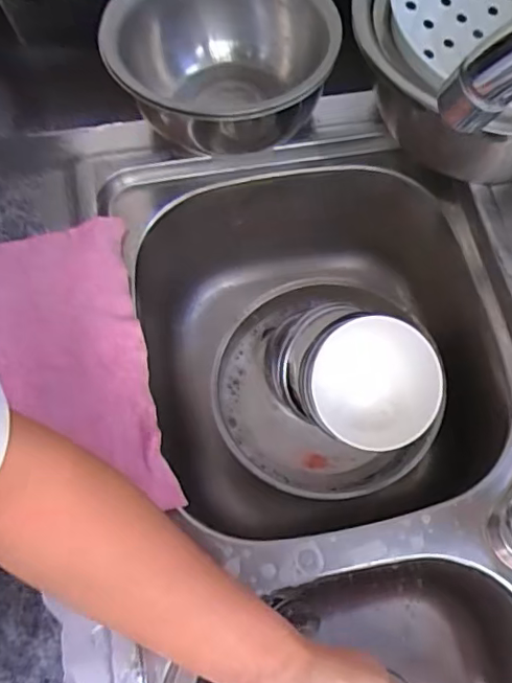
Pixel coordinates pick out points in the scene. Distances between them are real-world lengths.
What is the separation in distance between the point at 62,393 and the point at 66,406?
0.013m

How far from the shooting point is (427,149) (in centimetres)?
59.3

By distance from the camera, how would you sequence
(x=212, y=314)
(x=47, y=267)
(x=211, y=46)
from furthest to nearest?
(x=212, y=314) → (x=211, y=46) → (x=47, y=267)

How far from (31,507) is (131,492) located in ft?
0.187

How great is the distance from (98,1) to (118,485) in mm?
471

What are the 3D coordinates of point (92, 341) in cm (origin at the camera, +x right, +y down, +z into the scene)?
(-13.4, 0.0, 51.8)

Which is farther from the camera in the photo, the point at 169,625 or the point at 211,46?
the point at 211,46

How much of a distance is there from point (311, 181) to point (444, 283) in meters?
0.224

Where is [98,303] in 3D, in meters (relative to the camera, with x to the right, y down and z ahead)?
(-0.132, -0.032, 0.529)

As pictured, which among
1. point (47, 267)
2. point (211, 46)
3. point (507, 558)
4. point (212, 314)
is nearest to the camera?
point (507, 558)

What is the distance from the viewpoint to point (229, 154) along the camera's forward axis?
58.0cm

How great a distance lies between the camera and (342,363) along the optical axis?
22.67 inches

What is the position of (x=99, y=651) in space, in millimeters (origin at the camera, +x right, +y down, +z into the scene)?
(-105, 211, 426)

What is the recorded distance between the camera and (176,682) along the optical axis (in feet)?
1.412

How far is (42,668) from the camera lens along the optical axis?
427 mm

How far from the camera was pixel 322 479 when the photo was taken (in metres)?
0.609

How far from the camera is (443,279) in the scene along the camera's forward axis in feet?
2.360

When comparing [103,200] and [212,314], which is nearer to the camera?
[103,200]

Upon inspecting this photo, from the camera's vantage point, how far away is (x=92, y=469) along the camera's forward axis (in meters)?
0.377

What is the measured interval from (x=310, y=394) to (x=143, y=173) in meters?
0.273

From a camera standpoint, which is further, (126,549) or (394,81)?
(394,81)

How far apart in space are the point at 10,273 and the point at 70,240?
56 mm

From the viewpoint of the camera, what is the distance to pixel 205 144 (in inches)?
22.15
